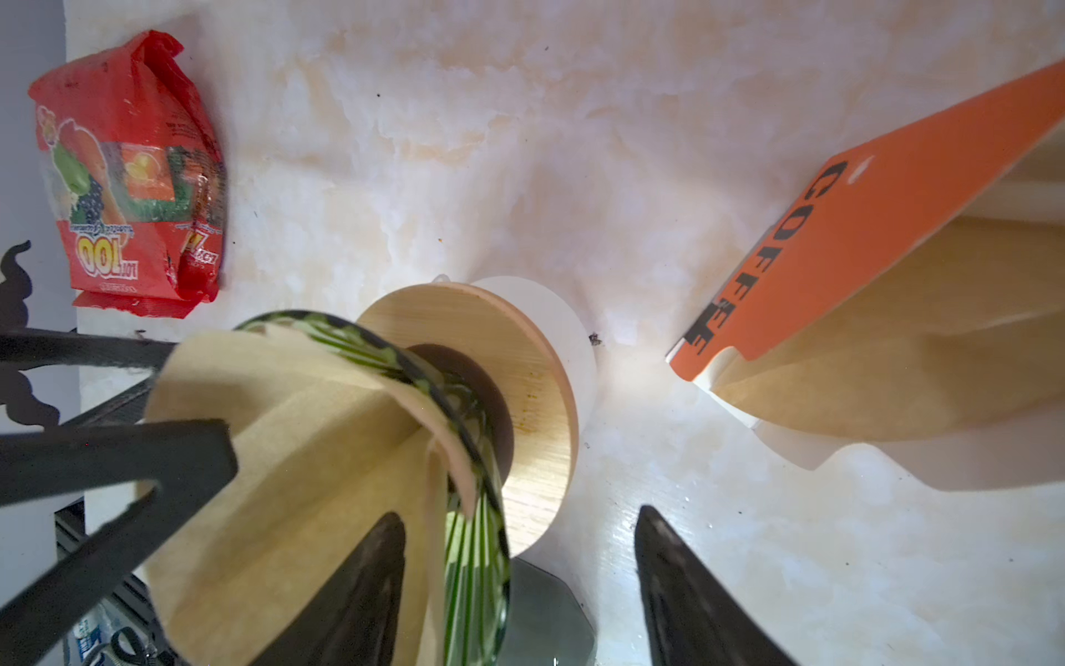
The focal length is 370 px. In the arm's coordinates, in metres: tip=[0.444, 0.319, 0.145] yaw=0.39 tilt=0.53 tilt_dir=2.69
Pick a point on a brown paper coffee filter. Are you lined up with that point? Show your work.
Brown paper coffee filter: at (289, 415)
Going straight down, the gripper lands at: (546, 472)
Error right in the image: about -0.066 m
Error up in the image: about 0.023 m
Image right, in the arm's axes = (cos(yaw), sin(yaw)) = (cos(0.39), sin(0.39)) = (0.925, 0.380)
Image up, in the arm's axes = (-sin(yaw), cos(yaw)) = (-0.380, 0.925)
Move = error right * image right + error up * image up = -0.066 * (0.925, 0.380) + 0.023 * (-0.380, 0.925) = (-0.070, -0.004) m
New position = tip + move = (0.444, 0.319) + (-0.070, -0.004) = (0.374, 0.315) m
Distance to move = sqrt((-0.070)^2 + (-0.004)^2) = 0.070 m
Lined up (within 0.02 m)? 0.070 >= 0.02, so no
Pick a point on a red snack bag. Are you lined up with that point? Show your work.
Red snack bag: at (127, 190)
Going straight down, the gripper lands at: (546, 472)
Error right in the image: about -0.316 m
Error up in the image: about 0.120 m
Image right, in the arm's axes = (cos(yaw), sin(yaw)) = (cos(0.39), sin(0.39)) = (0.925, 0.380)
Image up, in the arm's axes = (-sin(yaw), cos(yaw)) = (-0.380, 0.925)
Move = error right * image right + error up * image up = -0.316 * (0.925, 0.380) + 0.120 * (-0.380, 0.925) = (-0.338, -0.009) m
New position = tip + move = (0.444, 0.319) + (-0.338, -0.009) = (0.106, 0.310) m
Distance to move = sqrt((-0.338)^2 + (-0.009)^2) = 0.338 m
Lined up (within 0.02 m)? 0.338 >= 0.02, so no
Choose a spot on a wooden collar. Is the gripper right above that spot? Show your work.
Wooden collar: at (536, 381)
Going straight down, the gripper lands at: (546, 472)
Error right in the image: about -0.003 m
Error up in the image: about 0.028 m
Image right, in the arm's axes = (cos(yaw), sin(yaw)) = (cos(0.39), sin(0.39)) = (0.925, 0.380)
Image up, in the arm's axes = (-sin(yaw), cos(yaw)) = (-0.380, 0.925)
Move = error right * image right + error up * image up = -0.003 * (0.925, 0.380) + 0.028 * (-0.380, 0.925) = (-0.013, 0.025) m
New position = tip + move = (0.444, 0.319) + (-0.013, 0.025) = (0.431, 0.344) m
Distance to move = sqrt((-0.013)^2 + 0.025^2) = 0.028 m
Lined up (within 0.02 m)? 0.028 >= 0.02, so no
